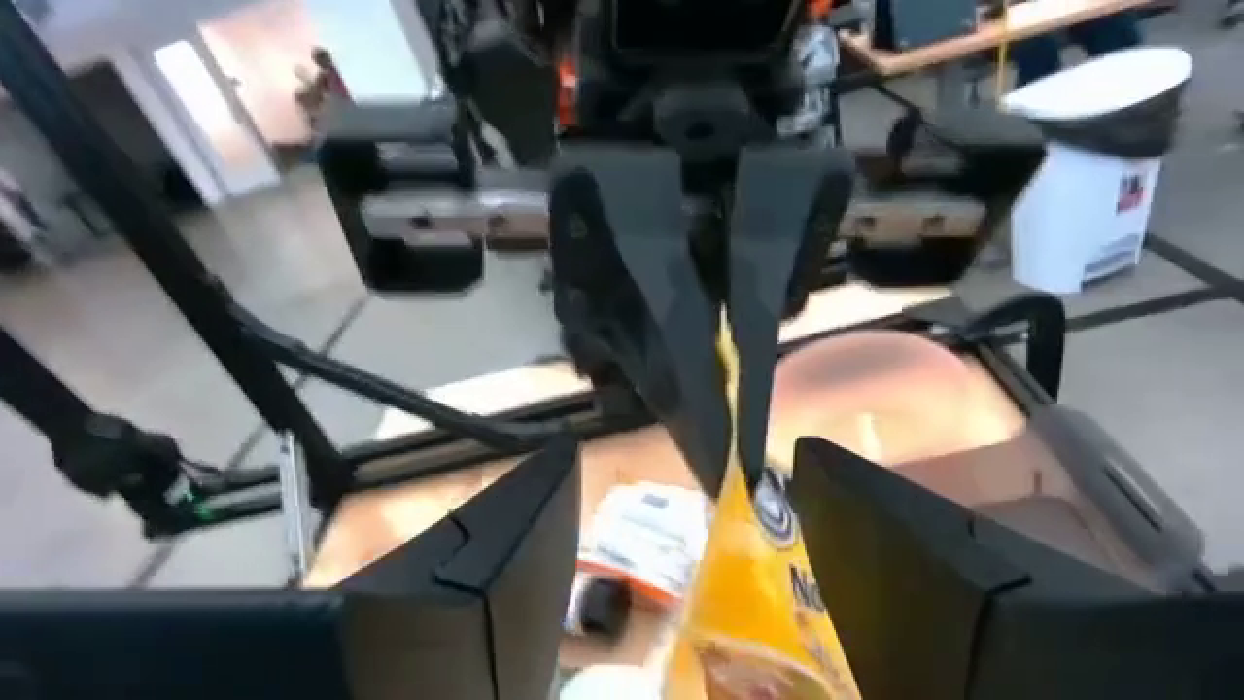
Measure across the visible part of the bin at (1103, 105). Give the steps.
True size ≈ 61.6 cm
Edges: (1094, 58), (1109, 272)
Size in pixels = √((1109 − 1094)² + (272 − 58)²) = 215 px
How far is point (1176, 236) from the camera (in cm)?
200.0
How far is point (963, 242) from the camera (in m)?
0.191
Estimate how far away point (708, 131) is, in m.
0.166
